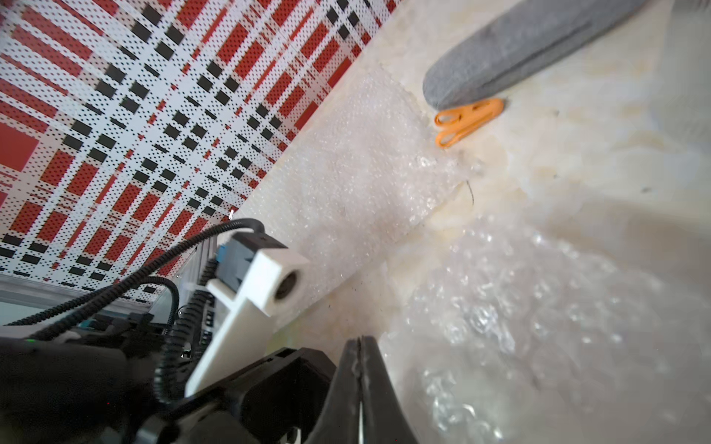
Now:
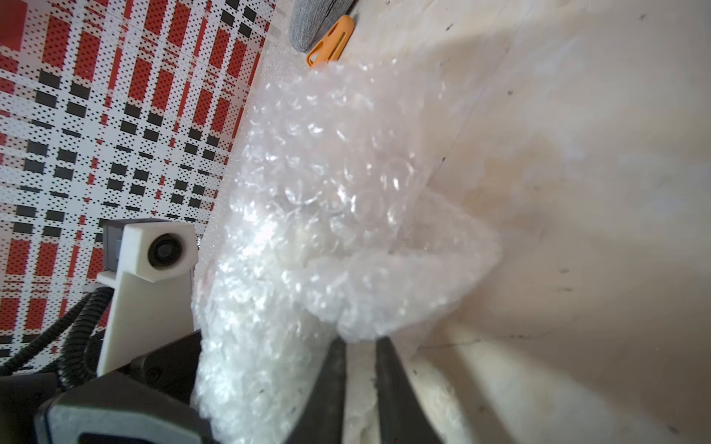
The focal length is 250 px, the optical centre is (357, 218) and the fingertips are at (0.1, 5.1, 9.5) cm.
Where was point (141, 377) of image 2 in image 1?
[237, 414]
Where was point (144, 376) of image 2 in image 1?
[239, 413]
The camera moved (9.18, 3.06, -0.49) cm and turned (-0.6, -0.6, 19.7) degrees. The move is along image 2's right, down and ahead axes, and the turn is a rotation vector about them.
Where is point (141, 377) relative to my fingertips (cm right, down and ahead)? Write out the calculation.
Same point in image 1: (237, 414)
Lens distortion: small
With the camera's turn undone = (237, 414) rotated by (0.6, 0.6, -19.7) degrees = (313, 437)
Shift in x = 313 - 141 = 172 px
Pixels from centre = 313 - 357 = -44 px
Depth = (focal length · move right - pixels from centre · move ahead) / shift = (250 · 9.18 - (-44) · (-0.49)) / 172 = (2295 - 21.56) / 172 = 2273.44 / 172 = 13.2 cm
Right of the camera ≈ -11.5 cm
Down from the camera ≈ 7.9 cm
From the fingertips = (right, down, depth) - fingertips = (-11.5, 7.9, 13.2) - (0.1, 5.1, 9.5) = (-11.6, 2.8, 3.7) cm
Between the fingers? no
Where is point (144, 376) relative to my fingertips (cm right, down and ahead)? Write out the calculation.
Same point in image 1: (239, 413)
Lens distortion: small
With the camera's turn undone = (239, 413) rotated by (0.6, 0.6, -19.7) degrees = (314, 436)
Shift in x = 314 - 144 = 170 px
Pixels from centre = 314 - 357 = -43 px
Depth = (focal length · move right - pixels from centre · move ahead) / shift = (250 · 9.18 - (-43) · (-0.49)) / 170 = (2295 - 21.07) / 170 = 2273.93 / 170 = 13.4 cm
Right of the camera ≈ -11.5 cm
Down from the camera ≈ 8.0 cm
From the fingertips = (right, down, depth) - fingertips = (-11.5, 8.0, 13.4) - (0.1, 5.1, 9.5) = (-11.6, 2.9, 3.9) cm
Between the fingers? no
